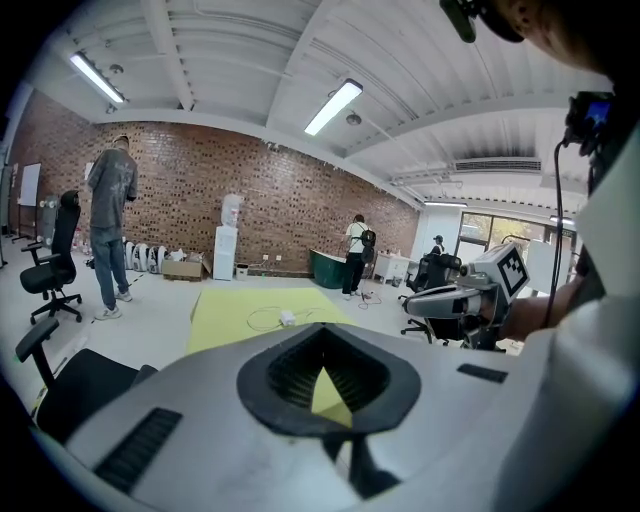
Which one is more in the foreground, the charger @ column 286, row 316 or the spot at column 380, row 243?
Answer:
charger @ column 286, row 316
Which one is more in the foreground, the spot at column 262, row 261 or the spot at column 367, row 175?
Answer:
spot at column 262, row 261
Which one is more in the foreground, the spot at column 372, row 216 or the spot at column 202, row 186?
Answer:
spot at column 202, row 186
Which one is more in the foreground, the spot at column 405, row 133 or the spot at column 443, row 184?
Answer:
spot at column 405, row 133
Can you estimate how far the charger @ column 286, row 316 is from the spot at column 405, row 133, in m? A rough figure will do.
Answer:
2.6
